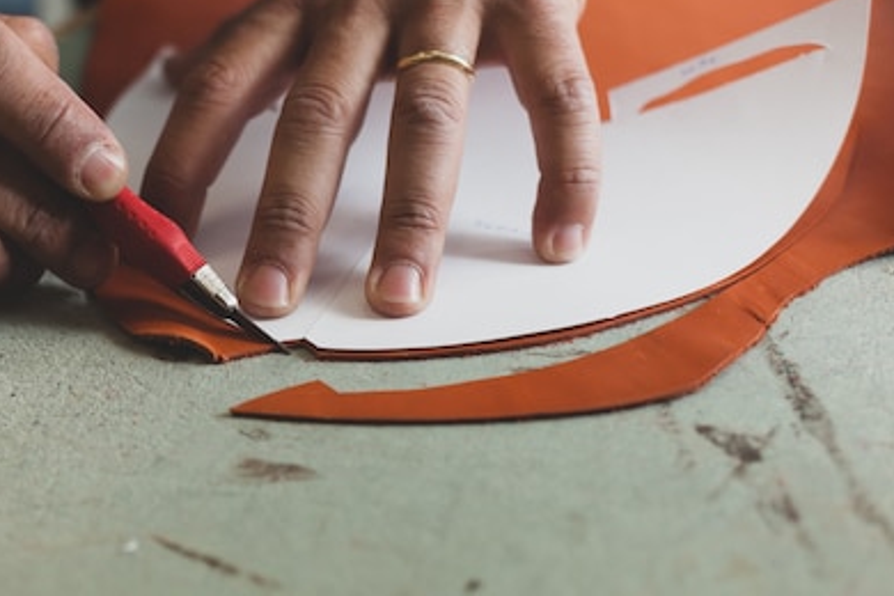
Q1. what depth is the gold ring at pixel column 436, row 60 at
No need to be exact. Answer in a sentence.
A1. Relative to the camera, the gold ring at pixel column 436, row 60 sits at a depth of 491 mm.

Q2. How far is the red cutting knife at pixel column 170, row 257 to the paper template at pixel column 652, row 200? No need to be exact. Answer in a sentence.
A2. The red cutting knife at pixel column 170, row 257 and the paper template at pixel column 652, row 200 are 141 mm apart.

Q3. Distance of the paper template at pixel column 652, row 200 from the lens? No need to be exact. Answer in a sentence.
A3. The distance between the camera and the paper template at pixel column 652, row 200 comes out to 494 mm.

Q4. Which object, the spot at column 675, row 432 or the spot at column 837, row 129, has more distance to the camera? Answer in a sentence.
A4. In terms of distance to the camera, between the spot at column 675, row 432 and the spot at column 837, row 129 the larger belongs to the spot at column 837, row 129.

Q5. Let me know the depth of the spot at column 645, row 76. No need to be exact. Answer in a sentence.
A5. Along the camera's viewing axis, the spot at column 645, row 76 is 553 mm out.

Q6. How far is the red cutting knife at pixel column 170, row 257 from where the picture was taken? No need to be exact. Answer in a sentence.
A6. The z-distance from the camera to the red cutting knife at pixel column 170, row 257 is 460 mm.

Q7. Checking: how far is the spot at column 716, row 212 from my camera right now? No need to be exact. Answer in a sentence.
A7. The picture puts the spot at column 716, row 212 at a depth of 485 mm.

